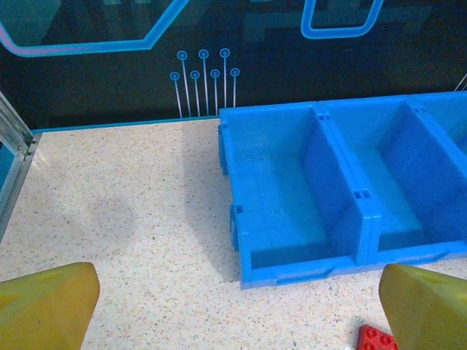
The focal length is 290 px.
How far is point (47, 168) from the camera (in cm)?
49.0
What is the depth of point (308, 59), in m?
0.525
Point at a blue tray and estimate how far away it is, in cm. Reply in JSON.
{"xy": [349, 186], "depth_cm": 34.0}
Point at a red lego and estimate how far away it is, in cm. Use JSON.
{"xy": [372, 339], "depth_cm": 32.6}
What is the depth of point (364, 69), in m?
0.559
